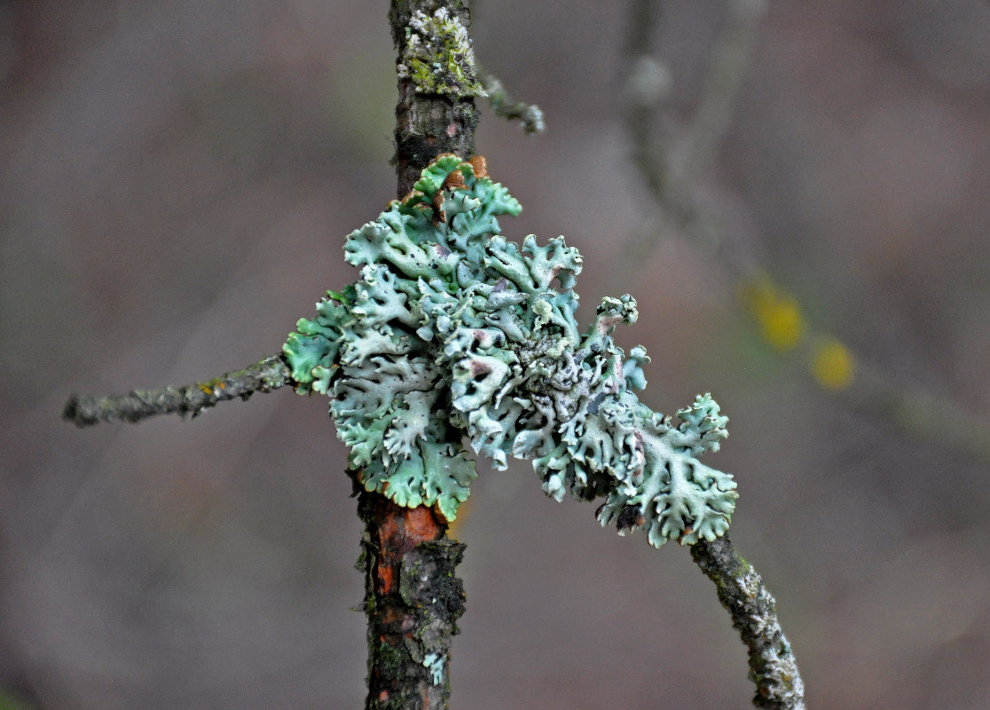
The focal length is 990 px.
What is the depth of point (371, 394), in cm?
12.9
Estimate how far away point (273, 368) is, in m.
0.123
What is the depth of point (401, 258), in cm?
13.0
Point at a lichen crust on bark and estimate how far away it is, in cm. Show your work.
Location: (498, 368)
Edges: (348, 257), (727, 519)
Size in the image = √((727 - 348)² + (519 - 257)²) = 461 px
Real size ≈ 6.0 cm
Depth = focal length · real size / size in the image = 990 · 6.0 / 461 = 12.9 cm
